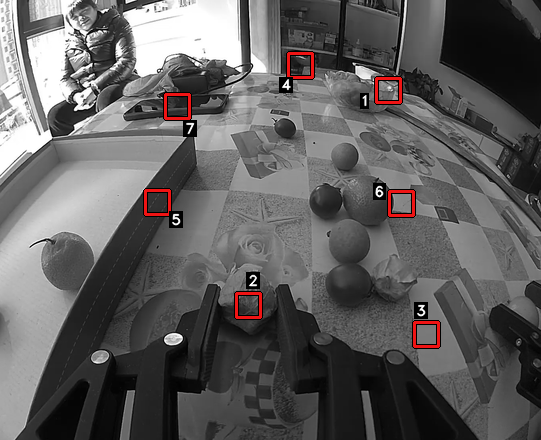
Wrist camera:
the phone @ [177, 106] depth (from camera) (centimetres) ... 32
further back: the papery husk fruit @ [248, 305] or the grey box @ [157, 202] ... grey box
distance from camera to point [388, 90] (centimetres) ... 33
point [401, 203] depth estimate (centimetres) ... 20
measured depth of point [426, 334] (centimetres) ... 11
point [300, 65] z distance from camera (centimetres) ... 159
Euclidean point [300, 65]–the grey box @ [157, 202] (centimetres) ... 187
